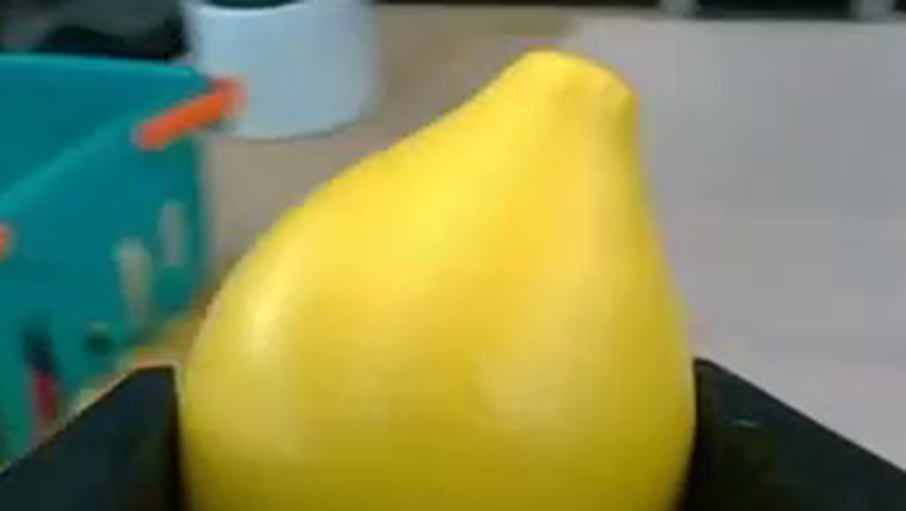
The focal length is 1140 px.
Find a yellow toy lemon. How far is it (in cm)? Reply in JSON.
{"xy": [435, 372], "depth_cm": 8.4}
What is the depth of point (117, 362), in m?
0.428
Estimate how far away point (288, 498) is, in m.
0.088
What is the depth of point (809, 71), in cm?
61.2
